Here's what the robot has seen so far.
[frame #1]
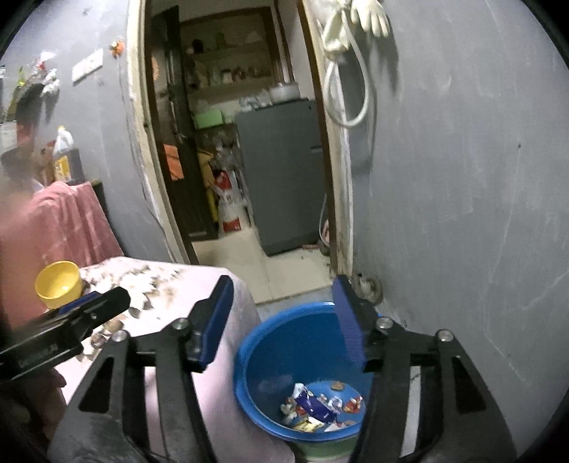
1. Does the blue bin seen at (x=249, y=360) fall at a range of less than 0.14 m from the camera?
No.
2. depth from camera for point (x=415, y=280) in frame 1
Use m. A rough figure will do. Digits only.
0.63
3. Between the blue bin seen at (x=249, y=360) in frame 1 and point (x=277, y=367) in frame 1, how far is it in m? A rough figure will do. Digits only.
0.11
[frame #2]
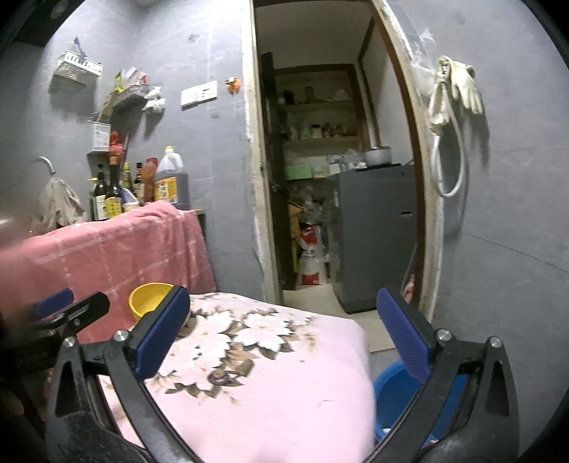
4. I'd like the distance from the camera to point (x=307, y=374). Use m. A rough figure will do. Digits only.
0.28
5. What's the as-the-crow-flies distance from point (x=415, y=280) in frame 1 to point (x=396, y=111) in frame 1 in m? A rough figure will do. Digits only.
0.56
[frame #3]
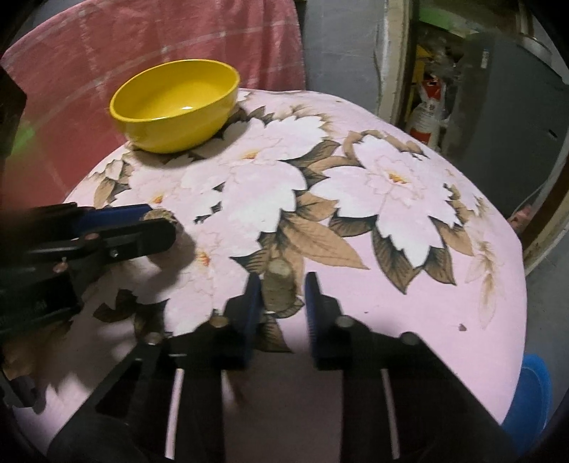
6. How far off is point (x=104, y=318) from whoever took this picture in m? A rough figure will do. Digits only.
0.09
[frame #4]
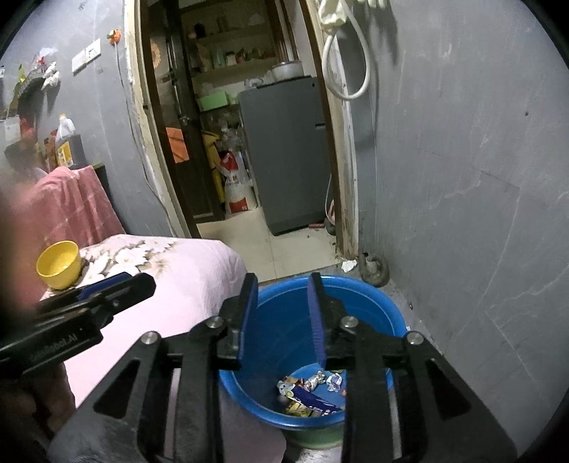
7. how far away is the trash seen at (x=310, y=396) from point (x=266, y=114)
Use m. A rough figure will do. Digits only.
1.12
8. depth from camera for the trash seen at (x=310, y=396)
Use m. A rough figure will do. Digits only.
0.36
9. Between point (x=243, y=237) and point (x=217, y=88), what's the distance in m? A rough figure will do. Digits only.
1.39
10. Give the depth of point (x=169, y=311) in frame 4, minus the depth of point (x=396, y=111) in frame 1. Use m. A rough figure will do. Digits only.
-0.27
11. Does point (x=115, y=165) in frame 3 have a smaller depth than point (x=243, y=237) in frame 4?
Yes.
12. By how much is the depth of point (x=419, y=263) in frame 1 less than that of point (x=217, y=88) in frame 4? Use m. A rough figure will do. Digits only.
1.05
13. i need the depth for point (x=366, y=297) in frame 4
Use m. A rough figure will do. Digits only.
0.33
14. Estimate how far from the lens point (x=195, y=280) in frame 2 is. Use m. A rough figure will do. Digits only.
0.68
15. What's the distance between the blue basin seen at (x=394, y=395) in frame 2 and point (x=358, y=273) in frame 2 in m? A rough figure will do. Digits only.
0.88
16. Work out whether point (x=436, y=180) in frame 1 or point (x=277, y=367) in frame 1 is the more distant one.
point (x=436, y=180) in frame 1
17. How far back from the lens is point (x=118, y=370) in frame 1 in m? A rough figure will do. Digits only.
0.05
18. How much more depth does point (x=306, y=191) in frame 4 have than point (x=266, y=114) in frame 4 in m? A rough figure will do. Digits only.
0.22
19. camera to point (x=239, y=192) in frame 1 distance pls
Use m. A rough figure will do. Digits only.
1.69
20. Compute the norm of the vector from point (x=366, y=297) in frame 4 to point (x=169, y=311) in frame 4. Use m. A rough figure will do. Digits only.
0.31
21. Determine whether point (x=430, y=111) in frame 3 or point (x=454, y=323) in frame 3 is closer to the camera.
point (x=454, y=323) in frame 3
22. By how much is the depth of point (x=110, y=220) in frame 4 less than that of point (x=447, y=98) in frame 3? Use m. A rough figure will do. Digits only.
0.24
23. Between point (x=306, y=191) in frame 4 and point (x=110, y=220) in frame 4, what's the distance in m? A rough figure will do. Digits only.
0.98
